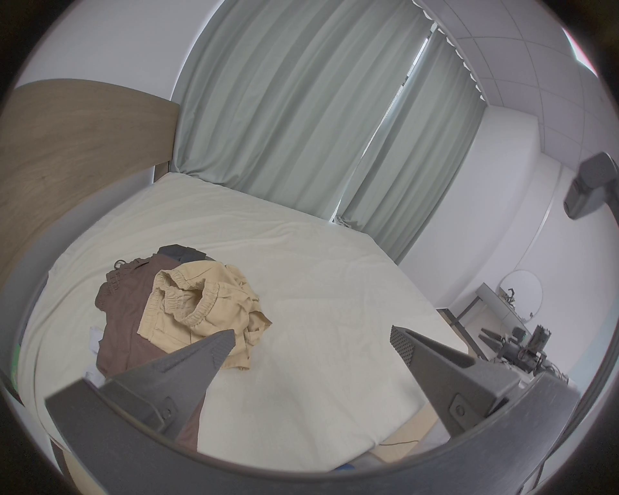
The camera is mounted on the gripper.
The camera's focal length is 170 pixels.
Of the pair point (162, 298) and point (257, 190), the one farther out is point (257, 190).
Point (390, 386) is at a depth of 39 cm.
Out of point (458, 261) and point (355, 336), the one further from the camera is point (458, 261).
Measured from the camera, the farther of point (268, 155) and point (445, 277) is point (445, 277).
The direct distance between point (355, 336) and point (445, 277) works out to 194 cm.
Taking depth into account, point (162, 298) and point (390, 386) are 66 cm apart.
